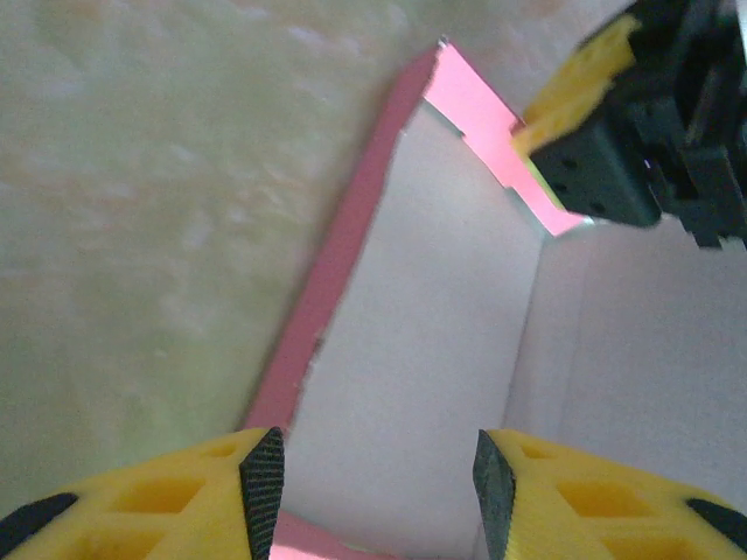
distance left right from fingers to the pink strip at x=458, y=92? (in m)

Right: 0.036 m

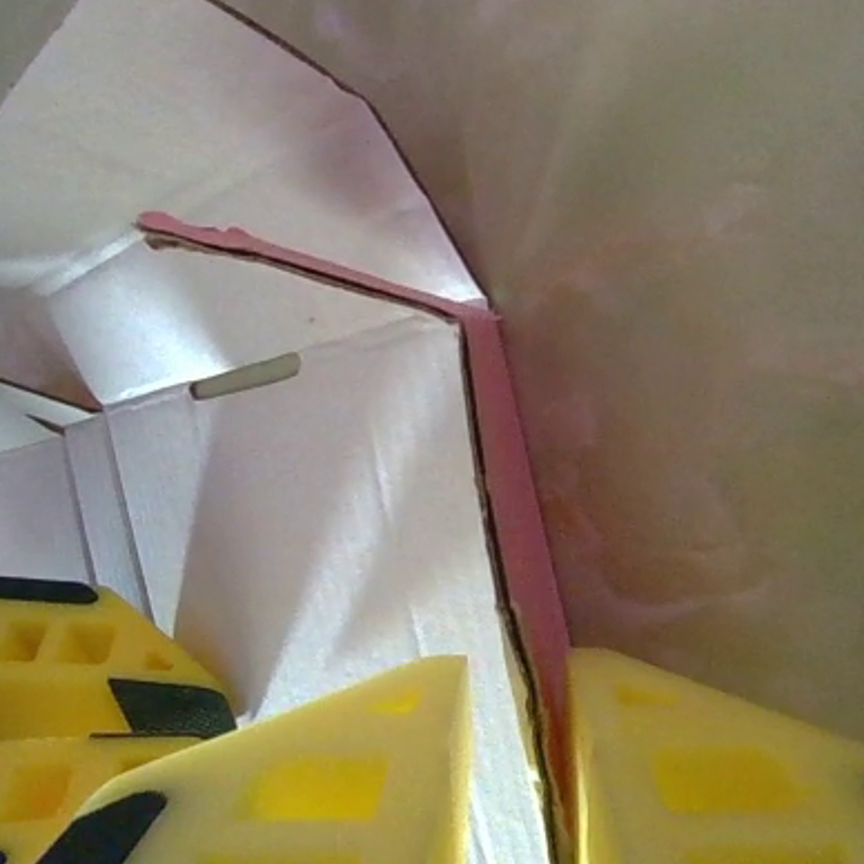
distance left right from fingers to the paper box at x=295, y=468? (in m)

Left: 0.036 m

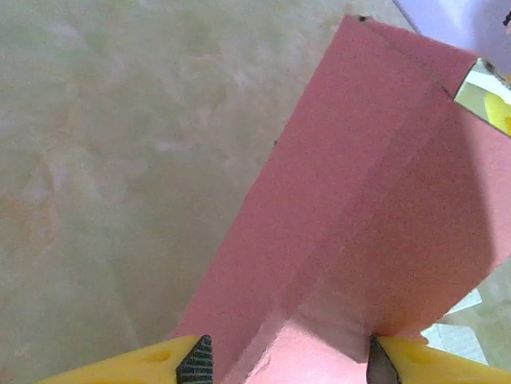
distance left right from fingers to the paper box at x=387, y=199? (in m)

Right: 0.017 m

